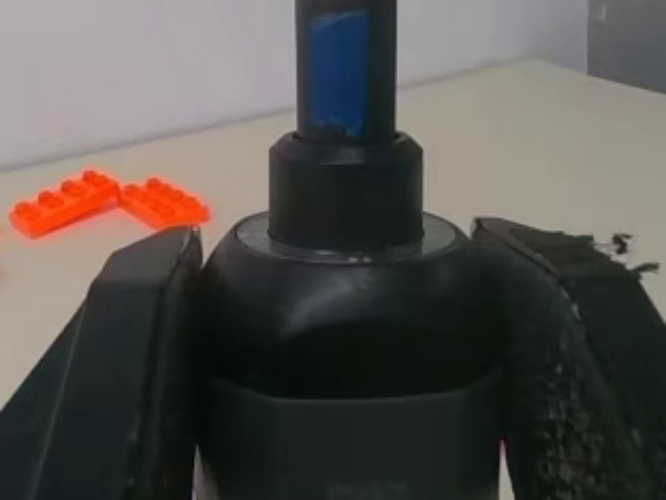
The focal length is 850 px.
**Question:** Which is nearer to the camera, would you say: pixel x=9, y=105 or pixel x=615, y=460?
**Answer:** Pretty sure it's pixel x=615, y=460.

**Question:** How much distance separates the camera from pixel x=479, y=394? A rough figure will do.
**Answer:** Roughly 8 cm from the viewpoint.

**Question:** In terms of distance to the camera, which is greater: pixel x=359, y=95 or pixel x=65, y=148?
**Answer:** Probably pixel x=65, y=148.

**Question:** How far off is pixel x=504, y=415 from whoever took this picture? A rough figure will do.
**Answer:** That's 9 cm.

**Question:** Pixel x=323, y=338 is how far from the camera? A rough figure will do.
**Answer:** 8 cm, roughly.

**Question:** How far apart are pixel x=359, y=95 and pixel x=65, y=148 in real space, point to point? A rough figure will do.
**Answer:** 57 cm or so.

